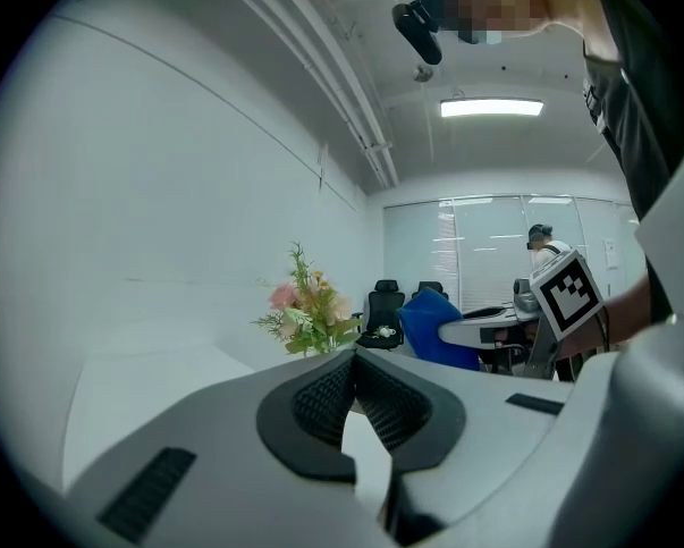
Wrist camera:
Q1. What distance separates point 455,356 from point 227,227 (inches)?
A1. 40.2 inches

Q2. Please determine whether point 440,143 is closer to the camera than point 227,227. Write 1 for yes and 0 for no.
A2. 0

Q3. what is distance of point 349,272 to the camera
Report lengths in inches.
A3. 79.5 inches

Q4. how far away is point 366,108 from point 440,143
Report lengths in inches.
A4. 65.8 inches

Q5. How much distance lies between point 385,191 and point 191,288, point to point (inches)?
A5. 104.8 inches

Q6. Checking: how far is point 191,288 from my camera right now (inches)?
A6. 25.1 inches

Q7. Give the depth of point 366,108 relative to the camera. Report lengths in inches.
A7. 46.2 inches

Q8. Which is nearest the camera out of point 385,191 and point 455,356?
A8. point 455,356

